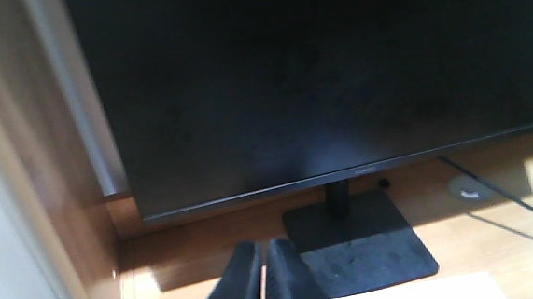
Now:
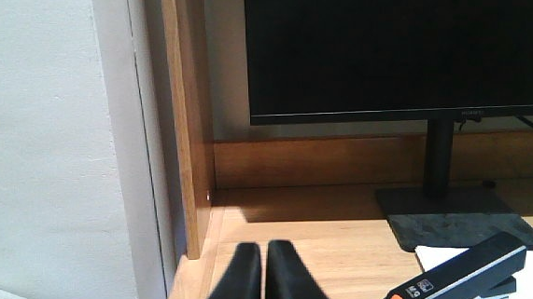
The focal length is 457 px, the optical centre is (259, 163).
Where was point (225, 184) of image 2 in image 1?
[129, 234]
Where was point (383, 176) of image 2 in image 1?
[287, 193]
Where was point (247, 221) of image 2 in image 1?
[162, 289]
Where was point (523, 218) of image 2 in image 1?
[417, 232]
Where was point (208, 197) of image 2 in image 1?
[113, 272]
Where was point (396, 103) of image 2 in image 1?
[291, 177]
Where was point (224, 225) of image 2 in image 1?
out of view
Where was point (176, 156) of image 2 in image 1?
[69, 290]
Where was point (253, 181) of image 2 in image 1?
[158, 226]
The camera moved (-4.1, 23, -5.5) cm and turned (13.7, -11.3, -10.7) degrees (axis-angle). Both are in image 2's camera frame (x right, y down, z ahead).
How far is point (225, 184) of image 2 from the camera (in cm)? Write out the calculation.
Match in image 1: (129, 234)
Lens distortion: small
Without the rotation = (129, 234) rotated by (-13.7, 11.3, 10.7) degrees = (196, 329)
Disparity in y = 329 - 184 = 145 px
Pixels from centre = 329 - 163 = 166 px
Depth = (focal length * move down - pixels from centre * move ahead) / disparity = (457 * 23 - 166 * (-5.5)) / 145 = (10511 - (-913)) / 145 = 11424 / 145 = 78.8 cm
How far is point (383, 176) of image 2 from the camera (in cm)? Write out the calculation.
Match in image 1: (287, 193)
Lens distortion: small
Without the rotation = (287, 193) rotated by (-13.7, 11.3, 10.7) degrees = (366, 323)
Disparity in y = 323 - 176 = 147 px
Pixels from centre = 323 - 163 = 160 px
Depth = (focal length * move down - pixels from centre * move ahead) / disparity = (457 * 23 - 160 * (-5.5)) / 147 = (10511 - (-880)) / 147 = 11391 / 147 = 77.5 cm
